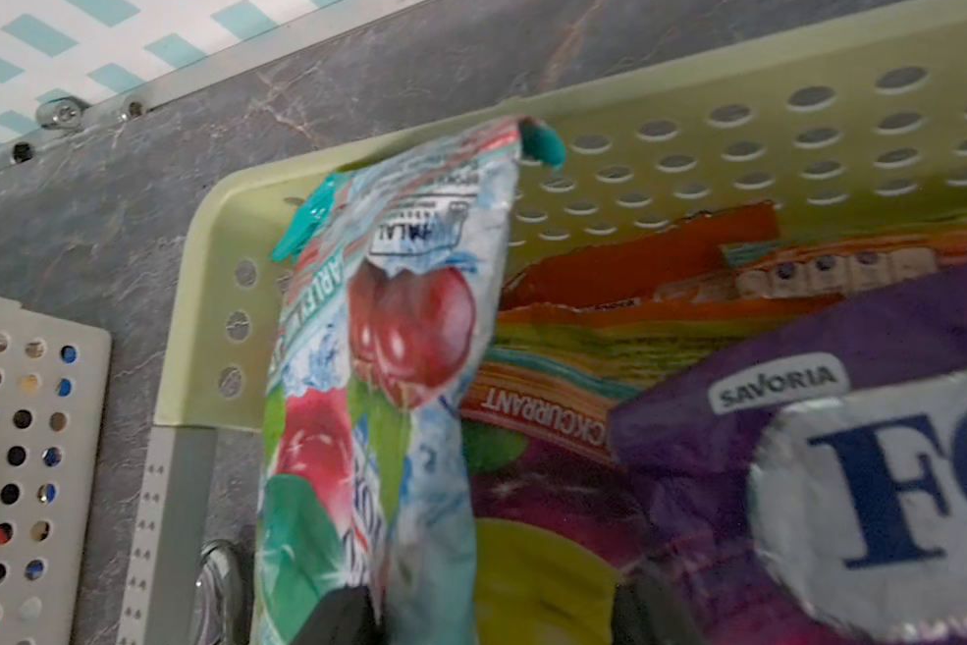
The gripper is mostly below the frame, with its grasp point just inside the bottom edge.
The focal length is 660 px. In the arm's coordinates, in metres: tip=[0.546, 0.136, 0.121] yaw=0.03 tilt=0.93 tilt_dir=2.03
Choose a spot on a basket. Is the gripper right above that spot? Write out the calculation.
Basket: at (8, 367)
Going straight down, the gripper lands at: (498, 637)
Offset right in the picture ≈ -0.276 m
Offset up in the picture ≈ 0.072 m
Picture right, in the arm's axes = (cos(yaw), sin(yaw)) = (cos(0.03), sin(0.03)) = (1.000, 0.030)
Picture up, in the arm's axes = (-sin(yaw), cos(yaw)) = (-0.030, 1.000)
Move = offset right · picture right + offset up · picture up = -0.276 · (1.000, 0.030) + 0.072 · (-0.030, 1.000) = (-0.278, 0.064) m
Goal = tip + move = (0.546, 0.136) + (-0.278, 0.064) = (0.268, 0.200) m
Distance to move = √((-0.278)² + 0.064²) = 0.285 m
Lined up (within 0.02 m)? 0.285 ≥ 0.02, so no
